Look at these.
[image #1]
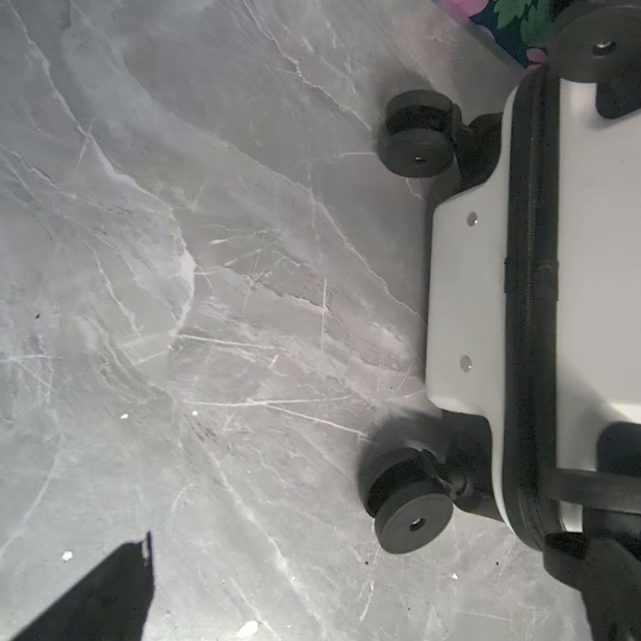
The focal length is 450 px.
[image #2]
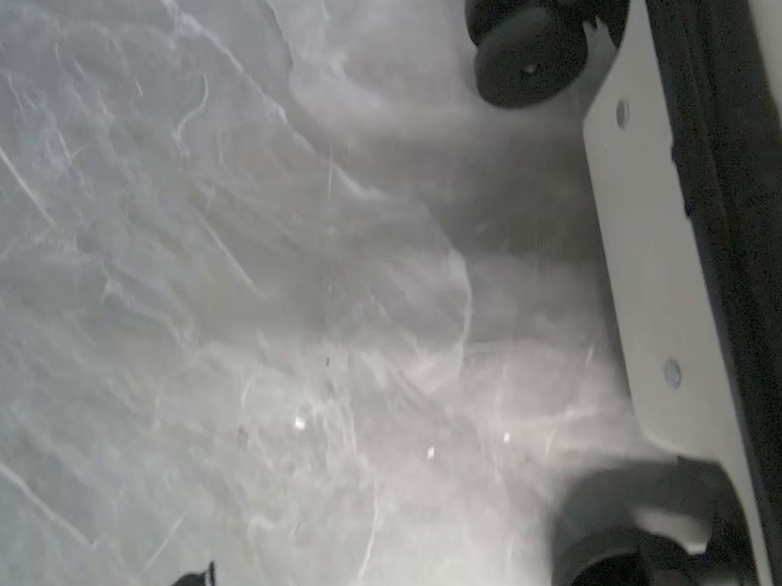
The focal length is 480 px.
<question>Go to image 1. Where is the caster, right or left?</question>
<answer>right</answer>
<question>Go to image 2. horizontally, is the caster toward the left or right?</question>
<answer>right</answer>
